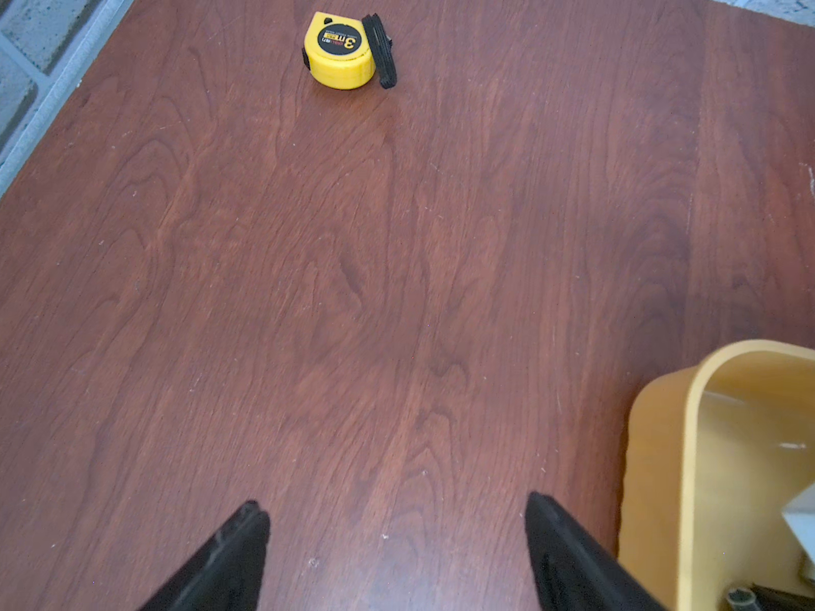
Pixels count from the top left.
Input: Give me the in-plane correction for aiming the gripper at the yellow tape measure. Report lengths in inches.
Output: left: 1.8 inches and up: 5.6 inches
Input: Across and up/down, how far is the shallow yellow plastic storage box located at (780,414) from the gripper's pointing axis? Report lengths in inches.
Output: right: 10.3 inches and down: 3.1 inches
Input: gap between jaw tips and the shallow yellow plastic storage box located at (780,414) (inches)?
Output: 11.7 inches
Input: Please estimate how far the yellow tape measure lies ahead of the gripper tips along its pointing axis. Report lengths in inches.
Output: 10.9 inches
